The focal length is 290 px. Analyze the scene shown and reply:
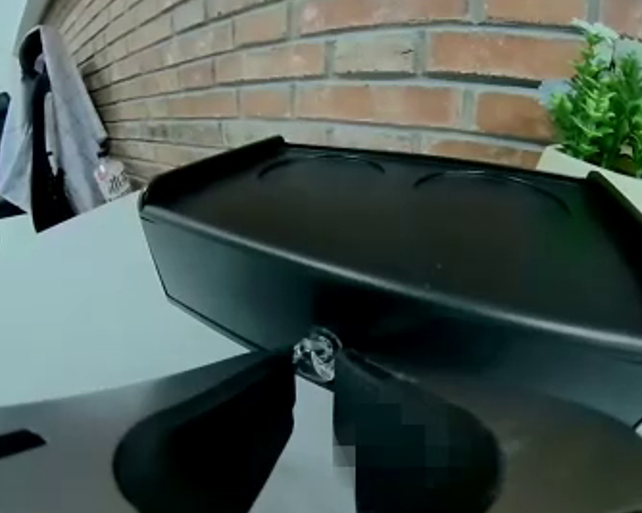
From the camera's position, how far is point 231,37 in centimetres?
39.1

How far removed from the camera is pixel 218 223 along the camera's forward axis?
0.129 metres

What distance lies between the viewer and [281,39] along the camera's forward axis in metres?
0.349

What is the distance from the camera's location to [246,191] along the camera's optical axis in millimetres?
159

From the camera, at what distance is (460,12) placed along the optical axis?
228 mm

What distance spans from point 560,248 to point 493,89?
250 mm

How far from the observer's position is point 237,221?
0.130m

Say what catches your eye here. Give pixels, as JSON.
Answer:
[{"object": "small shiny knob", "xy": [314, 354]}]

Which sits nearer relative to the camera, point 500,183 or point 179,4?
point 500,183

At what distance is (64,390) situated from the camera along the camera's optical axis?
13.1cm

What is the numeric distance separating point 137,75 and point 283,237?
0.816 m

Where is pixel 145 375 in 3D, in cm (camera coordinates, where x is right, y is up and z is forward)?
(-9.8, -7.1, 14.8)

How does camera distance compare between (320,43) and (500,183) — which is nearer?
(500,183)

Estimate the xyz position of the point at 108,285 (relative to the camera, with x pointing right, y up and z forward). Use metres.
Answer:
(-0.174, -0.030, 0.209)

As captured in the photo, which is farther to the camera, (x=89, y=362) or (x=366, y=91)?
(x=366, y=91)

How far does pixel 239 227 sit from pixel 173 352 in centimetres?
9.6

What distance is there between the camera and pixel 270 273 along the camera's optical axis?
116 millimetres
